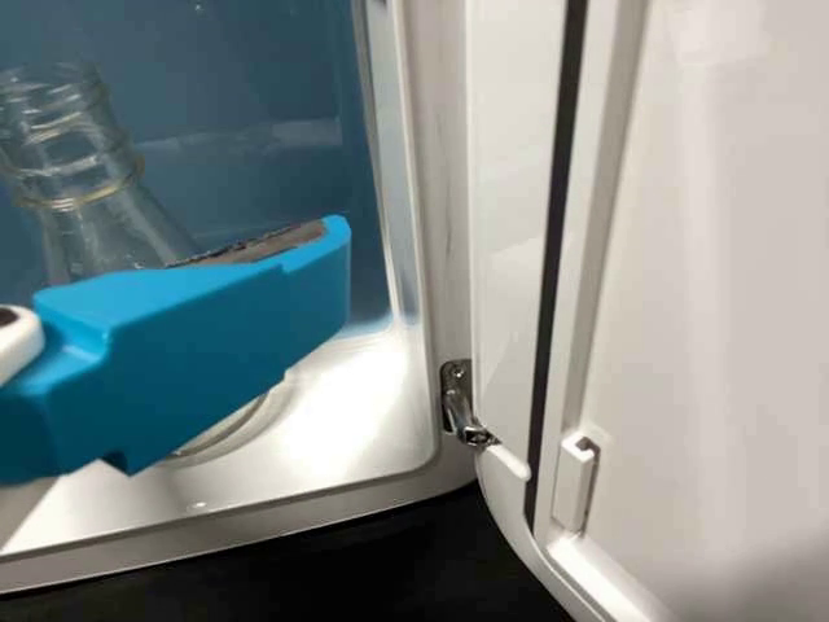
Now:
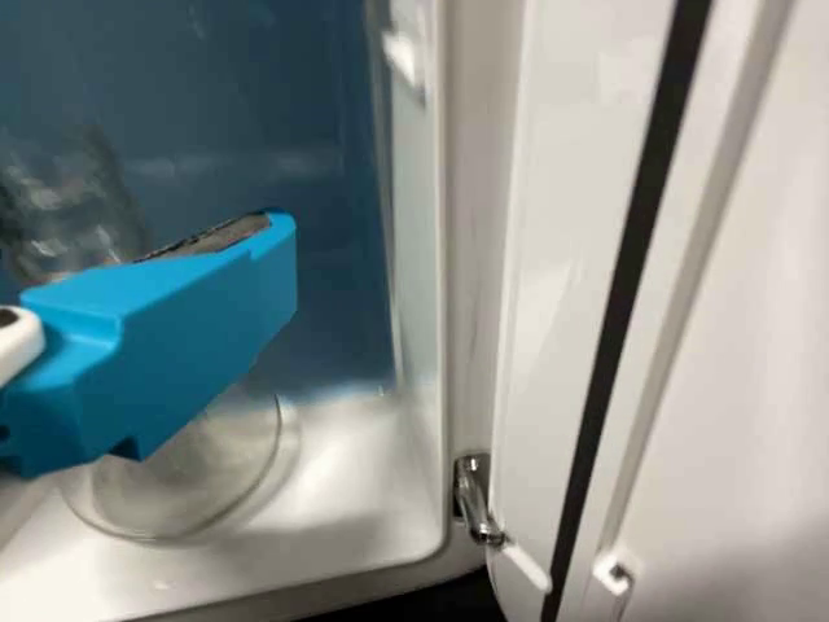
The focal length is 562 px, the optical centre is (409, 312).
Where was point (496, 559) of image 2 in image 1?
[482, 458]
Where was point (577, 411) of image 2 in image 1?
[537, 292]
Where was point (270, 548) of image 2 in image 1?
[274, 465]
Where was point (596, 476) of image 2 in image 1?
[557, 351]
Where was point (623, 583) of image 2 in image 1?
[589, 452]
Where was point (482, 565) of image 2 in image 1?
[474, 476]
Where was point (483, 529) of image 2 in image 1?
[468, 429]
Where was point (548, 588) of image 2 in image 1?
[527, 476]
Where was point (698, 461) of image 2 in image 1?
[641, 320]
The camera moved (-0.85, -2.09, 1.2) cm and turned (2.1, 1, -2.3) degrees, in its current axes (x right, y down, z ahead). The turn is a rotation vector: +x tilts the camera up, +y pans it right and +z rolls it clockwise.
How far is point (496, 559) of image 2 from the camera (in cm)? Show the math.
In image 1: (482, 458)
Lens distortion: small
Corrected for the turn = (482, 458) rotated by (-2.1, -1, 2.3) degrees = (466, 483)
Shift in y = 483 - 559 = -76 px
Pixels from centre = 483 - 312 = 171 px
Depth = (focal length * move down - pixels from centre * move ahead) / shift = (562 * (-2.09) - 171 * 1.2) / (-76) = (-1174.58 - 205.2) / (-76) = -1379.78 / (-76) = 18.2 cm
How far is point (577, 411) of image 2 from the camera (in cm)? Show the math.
In image 1: (537, 292)
Lens distortion: small
Corrected for the turn = (537, 292) rotated by (-2.1, -1, 2.3) degrees = (527, 318)
Shift in y = 318 - 411 = -93 px
Pixels from centre = 318 - 312 = 6 px
Depth = (focal length * move down - pixels from centre * move ahead) / shift = (562 * (-2.09) - 6 * 1.2) / (-93) = (-1174.58 - 7.2) / (-93) = -1181.78 / (-93) = 12.7 cm
